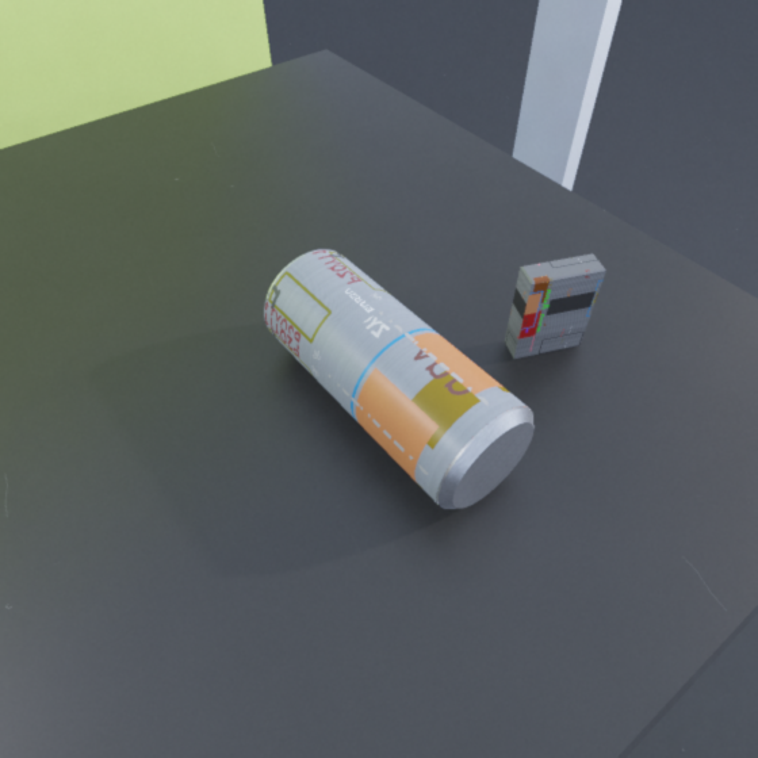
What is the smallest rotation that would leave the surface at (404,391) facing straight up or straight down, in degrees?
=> 34 degrees.
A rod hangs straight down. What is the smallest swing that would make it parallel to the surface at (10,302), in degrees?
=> 90 degrees.
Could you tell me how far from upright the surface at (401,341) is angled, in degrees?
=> 88 degrees.
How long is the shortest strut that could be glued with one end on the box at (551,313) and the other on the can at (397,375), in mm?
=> 42 millimeters.
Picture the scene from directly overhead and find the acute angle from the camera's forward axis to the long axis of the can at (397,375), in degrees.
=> 38 degrees.
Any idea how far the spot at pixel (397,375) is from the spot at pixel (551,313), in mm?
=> 97 millimeters.
